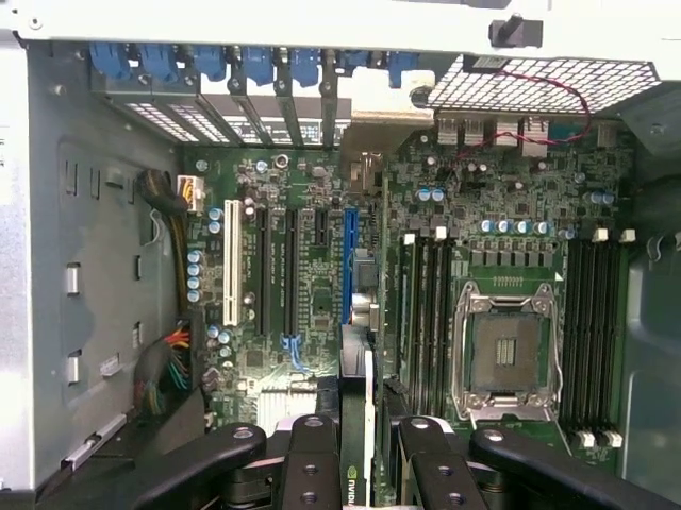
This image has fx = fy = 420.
(1) Depth estimate for the motherboard at (471, 238), please.
[A] 0.850 m
[B] 1.428 m
[C] 0.301 m
[D] 0.506 m
Solution: C
(2) is the CPU socket thinner than 0.049 m across
[A] No
[B] Yes
Solution: A
